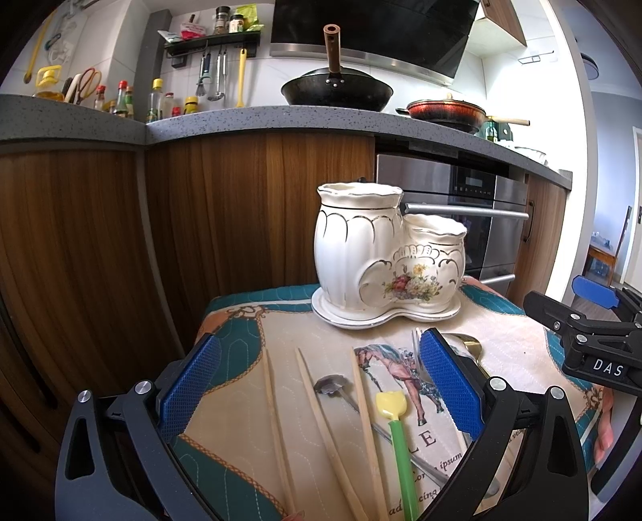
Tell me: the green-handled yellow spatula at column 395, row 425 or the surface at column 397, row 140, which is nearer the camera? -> Going with the green-handled yellow spatula at column 395, row 425.
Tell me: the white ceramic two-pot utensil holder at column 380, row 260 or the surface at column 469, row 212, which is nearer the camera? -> Going with the white ceramic two-pot utensil holder at column 380, row 260.
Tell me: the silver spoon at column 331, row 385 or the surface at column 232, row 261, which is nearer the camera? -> Going with the silver spoon at column 331, row 385.
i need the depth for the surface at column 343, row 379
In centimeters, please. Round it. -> 20 centimeters.
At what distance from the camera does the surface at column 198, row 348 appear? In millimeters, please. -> Maybe 88 millimeters.
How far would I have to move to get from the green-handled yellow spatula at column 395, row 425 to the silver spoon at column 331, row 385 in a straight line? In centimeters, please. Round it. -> roughly 7 centimeters
